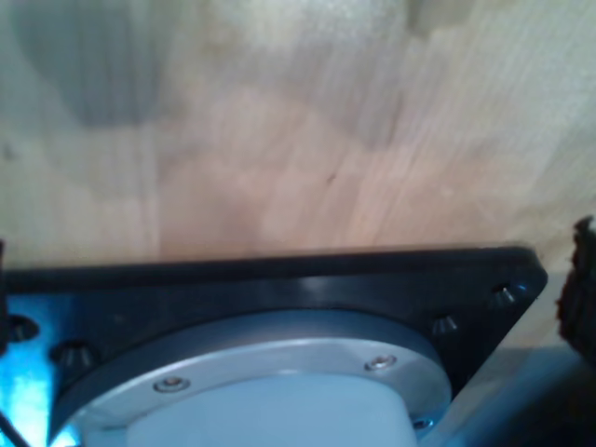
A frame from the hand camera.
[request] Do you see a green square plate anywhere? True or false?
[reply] false
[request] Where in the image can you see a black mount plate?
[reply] 280,280
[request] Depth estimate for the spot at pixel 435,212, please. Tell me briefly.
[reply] Estimated at 13.3 cm.
